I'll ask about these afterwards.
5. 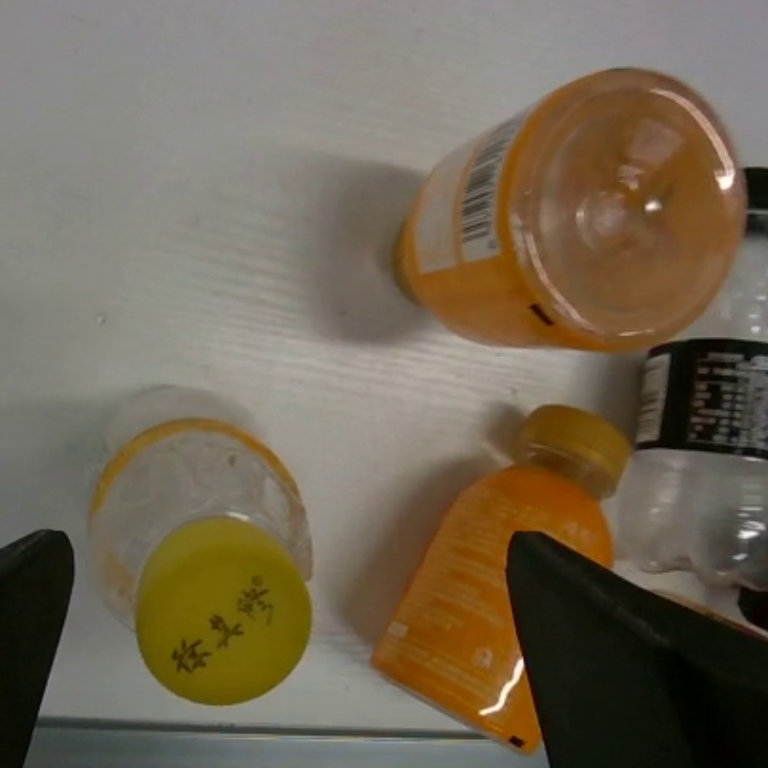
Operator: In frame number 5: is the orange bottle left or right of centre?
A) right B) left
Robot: A
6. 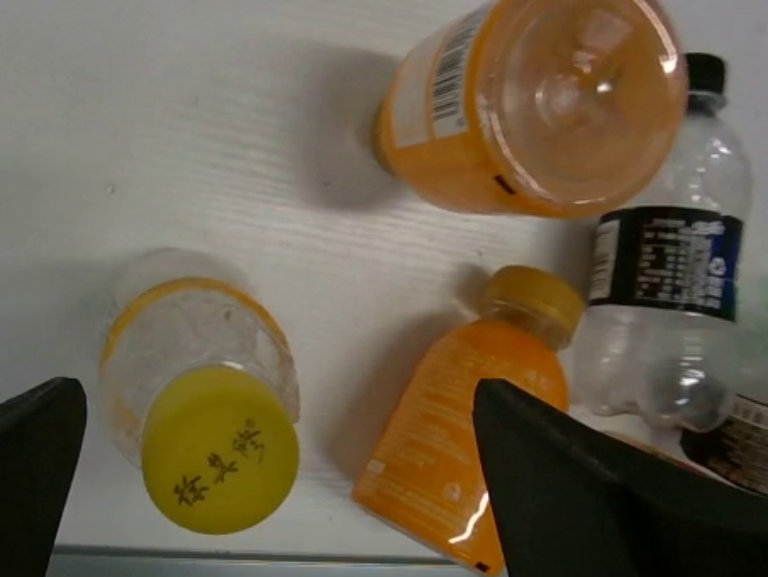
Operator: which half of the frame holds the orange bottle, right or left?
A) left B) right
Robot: B
